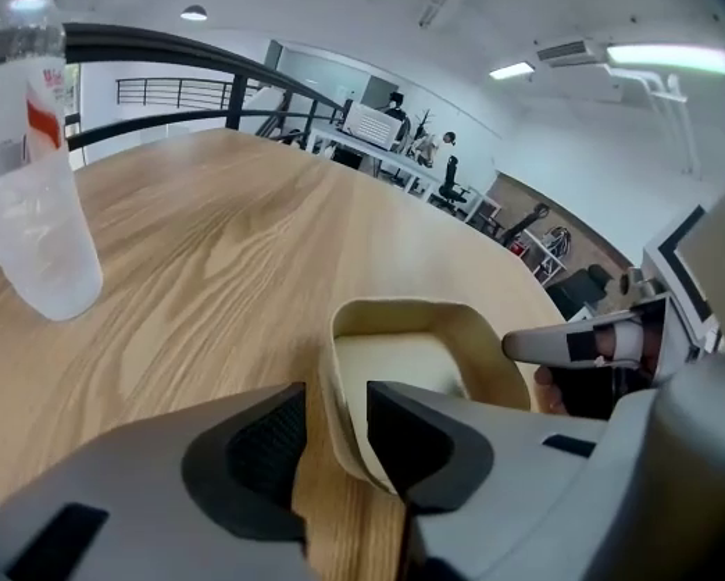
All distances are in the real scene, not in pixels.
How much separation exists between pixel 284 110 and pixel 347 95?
1.643 metres

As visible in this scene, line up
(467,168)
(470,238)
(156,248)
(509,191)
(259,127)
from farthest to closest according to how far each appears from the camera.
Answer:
(467,168), (509,191), (259,127), (470,238), (156,248)

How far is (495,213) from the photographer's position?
12.818 ft

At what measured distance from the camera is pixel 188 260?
0.447ft

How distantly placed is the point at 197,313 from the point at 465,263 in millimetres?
426

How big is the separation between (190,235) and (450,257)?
39.6cm

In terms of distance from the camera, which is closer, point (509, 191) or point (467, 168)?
point (509, 191)

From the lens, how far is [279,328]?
13.9 centimetres

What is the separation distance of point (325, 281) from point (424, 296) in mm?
123

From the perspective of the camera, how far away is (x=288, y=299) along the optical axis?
15.9cm

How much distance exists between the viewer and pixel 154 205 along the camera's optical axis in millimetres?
153

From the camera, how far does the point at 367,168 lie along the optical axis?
12.480 ft

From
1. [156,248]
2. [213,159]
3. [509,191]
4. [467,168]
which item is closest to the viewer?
[156,248]

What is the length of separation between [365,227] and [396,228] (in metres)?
0.076

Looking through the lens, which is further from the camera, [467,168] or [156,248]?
[467,168]

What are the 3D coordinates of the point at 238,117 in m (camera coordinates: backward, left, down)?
(-0.618, 0.503, -0.724)

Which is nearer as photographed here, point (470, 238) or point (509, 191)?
point (470, 238)

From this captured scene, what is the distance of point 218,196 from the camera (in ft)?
0.689

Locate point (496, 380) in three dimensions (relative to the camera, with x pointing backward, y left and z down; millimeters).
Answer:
(-159, -115, 76)

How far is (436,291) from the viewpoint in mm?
273

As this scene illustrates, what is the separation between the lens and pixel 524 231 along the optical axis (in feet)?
9.042

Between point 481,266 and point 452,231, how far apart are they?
0.130 metres

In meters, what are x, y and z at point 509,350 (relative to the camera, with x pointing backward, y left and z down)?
(-0.155, -0.122, 0.051)
